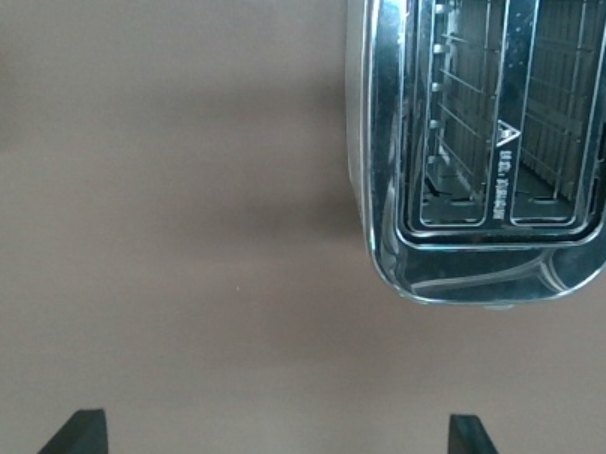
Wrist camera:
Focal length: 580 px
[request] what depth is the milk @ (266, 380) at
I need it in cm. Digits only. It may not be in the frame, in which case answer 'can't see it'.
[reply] can't see it
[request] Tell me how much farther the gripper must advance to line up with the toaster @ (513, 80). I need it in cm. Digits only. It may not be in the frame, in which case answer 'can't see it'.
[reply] 15.4
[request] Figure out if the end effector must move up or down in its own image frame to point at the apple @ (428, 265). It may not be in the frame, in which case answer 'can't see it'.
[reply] can't see it
